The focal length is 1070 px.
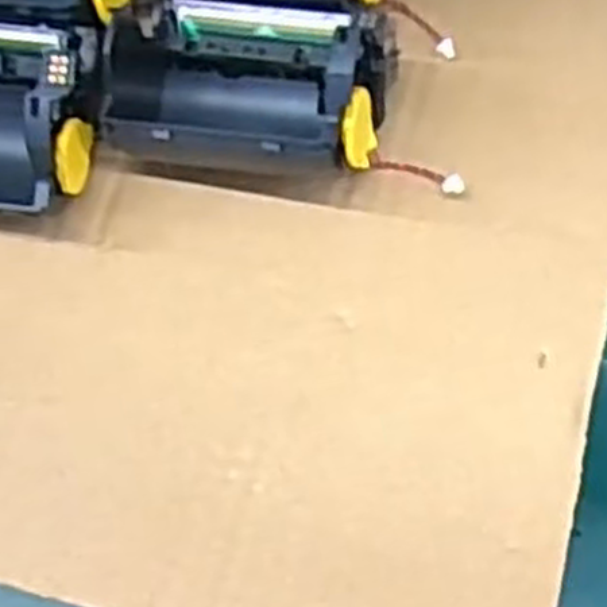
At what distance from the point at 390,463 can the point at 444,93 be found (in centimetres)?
11.5

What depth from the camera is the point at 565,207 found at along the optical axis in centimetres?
30.4

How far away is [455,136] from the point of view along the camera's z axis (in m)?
0.314

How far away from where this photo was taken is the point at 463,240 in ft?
0.986

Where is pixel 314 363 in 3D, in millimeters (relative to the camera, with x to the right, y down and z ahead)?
(3, 16, 283)

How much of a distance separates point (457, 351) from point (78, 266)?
0.350 ft

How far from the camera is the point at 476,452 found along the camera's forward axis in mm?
273

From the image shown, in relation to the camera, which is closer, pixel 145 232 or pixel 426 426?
pixel 426 426

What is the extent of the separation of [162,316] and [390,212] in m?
0.070

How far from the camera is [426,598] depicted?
25.5 centimetres

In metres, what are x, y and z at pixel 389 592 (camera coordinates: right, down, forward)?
(0.021, 0.070, 0.256)

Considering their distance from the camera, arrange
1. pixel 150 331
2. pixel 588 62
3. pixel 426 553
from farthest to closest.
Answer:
1. pixel 588 62
2. pixel 150 331
3. pixel 426 553

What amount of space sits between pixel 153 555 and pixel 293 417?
5.0 cm

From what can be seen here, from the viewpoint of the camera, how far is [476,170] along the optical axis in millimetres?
310

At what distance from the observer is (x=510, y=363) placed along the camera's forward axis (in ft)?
0.932

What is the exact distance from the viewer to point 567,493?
0.882 ft

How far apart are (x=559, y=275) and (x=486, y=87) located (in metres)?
0.064

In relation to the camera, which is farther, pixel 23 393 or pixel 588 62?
pixel 588 62

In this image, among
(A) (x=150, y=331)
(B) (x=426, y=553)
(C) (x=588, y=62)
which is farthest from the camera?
(C) (x=588, y=62)

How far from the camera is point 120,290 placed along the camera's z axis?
11.64 inches

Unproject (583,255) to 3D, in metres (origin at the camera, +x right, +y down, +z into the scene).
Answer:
(0.077, -0.013, 0.298)

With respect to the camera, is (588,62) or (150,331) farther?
(588,62)

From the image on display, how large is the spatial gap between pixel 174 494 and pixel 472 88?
14.8cm
